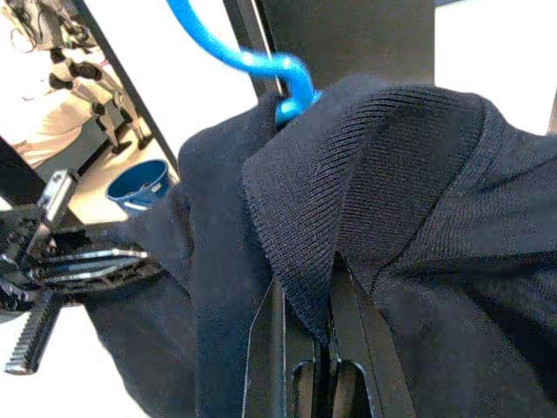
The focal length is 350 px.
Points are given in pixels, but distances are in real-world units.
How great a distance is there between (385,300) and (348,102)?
6.2 centimetres

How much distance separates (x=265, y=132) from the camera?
0.398ft

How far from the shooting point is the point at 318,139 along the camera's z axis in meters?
0.080

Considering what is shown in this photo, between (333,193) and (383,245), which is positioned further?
(383,245)

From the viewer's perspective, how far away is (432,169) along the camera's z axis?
0.102m

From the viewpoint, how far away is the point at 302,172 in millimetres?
77

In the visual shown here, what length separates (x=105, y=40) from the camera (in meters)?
0.812

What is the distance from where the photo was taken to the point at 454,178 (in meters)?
0.105

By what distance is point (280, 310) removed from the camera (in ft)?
0.242

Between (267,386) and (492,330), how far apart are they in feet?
0.240

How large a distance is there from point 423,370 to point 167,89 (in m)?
0.905

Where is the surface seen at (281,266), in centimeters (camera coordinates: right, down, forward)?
(0.0, 1.2, 7.2)

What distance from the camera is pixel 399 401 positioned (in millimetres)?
62

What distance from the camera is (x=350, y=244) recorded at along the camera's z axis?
4.14 inches

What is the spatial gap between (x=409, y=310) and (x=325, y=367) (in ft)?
0.164

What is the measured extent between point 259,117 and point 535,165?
3.31 inches

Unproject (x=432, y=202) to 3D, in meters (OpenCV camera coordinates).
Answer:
(0.045, -0.001, 0.106)

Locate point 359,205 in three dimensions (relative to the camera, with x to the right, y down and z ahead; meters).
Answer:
(0.022, 0.000, 0.099)

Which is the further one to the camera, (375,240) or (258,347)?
(375,240)

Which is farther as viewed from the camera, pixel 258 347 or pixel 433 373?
pixel 433 373

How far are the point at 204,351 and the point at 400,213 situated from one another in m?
0.073
